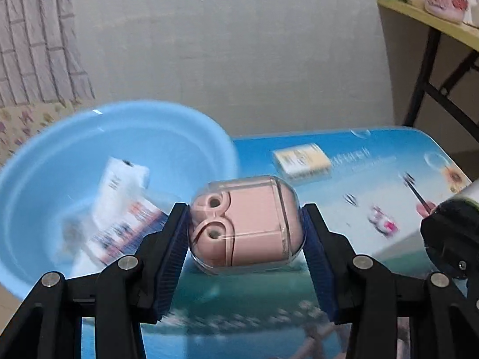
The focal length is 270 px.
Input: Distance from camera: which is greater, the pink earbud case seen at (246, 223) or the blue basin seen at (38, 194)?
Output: The blue basin is the farther one.
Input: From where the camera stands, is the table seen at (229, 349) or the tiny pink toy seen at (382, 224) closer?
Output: The table is nearer the lens.
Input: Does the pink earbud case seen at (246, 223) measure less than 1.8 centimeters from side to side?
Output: No
